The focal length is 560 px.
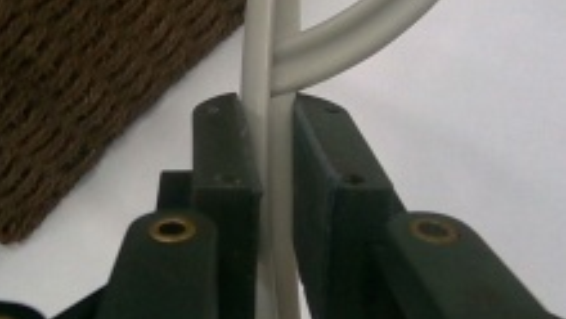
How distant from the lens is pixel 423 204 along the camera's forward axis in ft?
0.796

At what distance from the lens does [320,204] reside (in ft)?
0.258

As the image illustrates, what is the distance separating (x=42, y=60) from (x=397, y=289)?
0.226 meters

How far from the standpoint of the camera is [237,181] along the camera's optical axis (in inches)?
2.97

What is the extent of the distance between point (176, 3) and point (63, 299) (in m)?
0.163

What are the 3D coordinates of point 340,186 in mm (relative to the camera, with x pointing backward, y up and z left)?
(-73, -3, -7)

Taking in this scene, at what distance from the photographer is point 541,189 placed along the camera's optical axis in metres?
0.231

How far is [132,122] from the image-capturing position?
313mm

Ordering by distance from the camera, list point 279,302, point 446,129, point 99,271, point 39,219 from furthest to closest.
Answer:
1. point 39,219
2. point 99,271
3. point 446,129
4. point 279,302

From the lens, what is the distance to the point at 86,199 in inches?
11.90

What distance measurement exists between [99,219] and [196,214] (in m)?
0.240

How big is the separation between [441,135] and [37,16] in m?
0.184

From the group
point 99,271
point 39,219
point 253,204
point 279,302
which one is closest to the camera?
point 253,204

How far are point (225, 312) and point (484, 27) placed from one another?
0.229 m

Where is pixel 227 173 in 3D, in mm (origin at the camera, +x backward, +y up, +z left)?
(-77, -2, 8)

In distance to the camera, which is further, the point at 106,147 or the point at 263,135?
the point at 106,147

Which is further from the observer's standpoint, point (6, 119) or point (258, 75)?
point (6, 119)

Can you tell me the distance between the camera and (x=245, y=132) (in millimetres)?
89

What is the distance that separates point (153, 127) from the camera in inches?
12.12

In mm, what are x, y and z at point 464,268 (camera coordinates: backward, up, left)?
(-65, -12, -20)

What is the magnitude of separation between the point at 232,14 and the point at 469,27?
122 millimetres

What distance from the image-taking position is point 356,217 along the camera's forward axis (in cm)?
7.4

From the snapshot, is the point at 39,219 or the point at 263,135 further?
the point at 39,219
